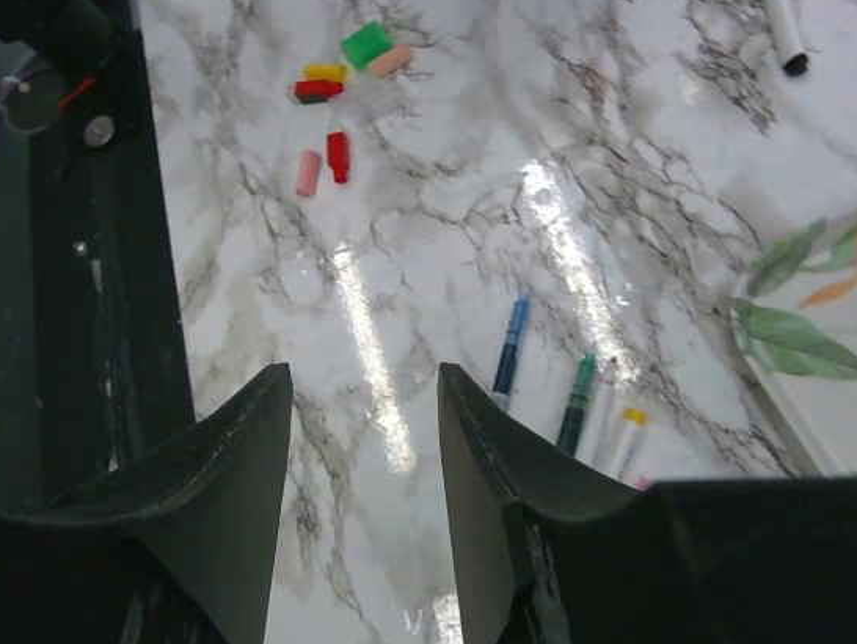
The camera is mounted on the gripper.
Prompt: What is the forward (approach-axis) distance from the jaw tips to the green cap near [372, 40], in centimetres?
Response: about 33.4 centimetres

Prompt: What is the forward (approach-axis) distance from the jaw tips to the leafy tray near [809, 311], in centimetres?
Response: about 10.6 centimetres

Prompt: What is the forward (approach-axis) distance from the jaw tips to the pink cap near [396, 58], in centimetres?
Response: about 32.0 centimetres

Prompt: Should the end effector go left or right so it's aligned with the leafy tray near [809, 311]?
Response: right

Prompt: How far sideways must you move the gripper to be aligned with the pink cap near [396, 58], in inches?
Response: 0.5 inches right

